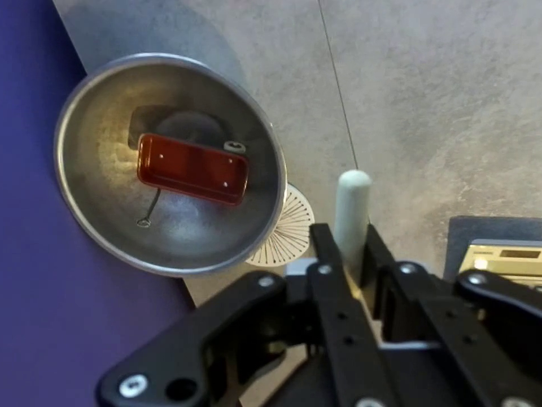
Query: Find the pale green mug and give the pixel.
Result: can't see any pale green mug
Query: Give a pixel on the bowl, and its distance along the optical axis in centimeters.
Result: [89, 220], 37 cm
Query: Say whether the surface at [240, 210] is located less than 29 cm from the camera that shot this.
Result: no
